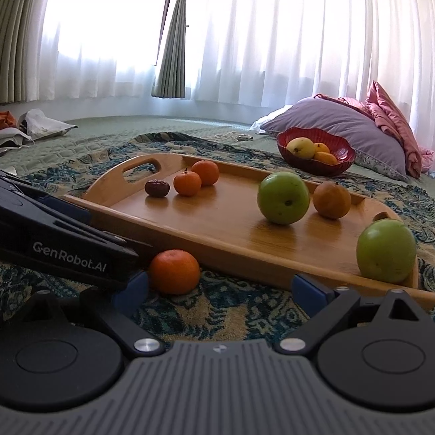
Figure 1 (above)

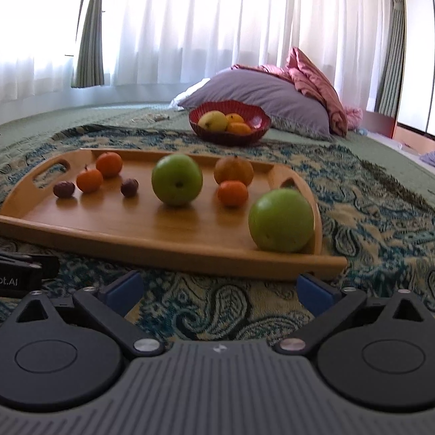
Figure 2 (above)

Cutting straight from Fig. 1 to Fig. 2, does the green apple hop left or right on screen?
left
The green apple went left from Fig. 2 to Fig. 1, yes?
no
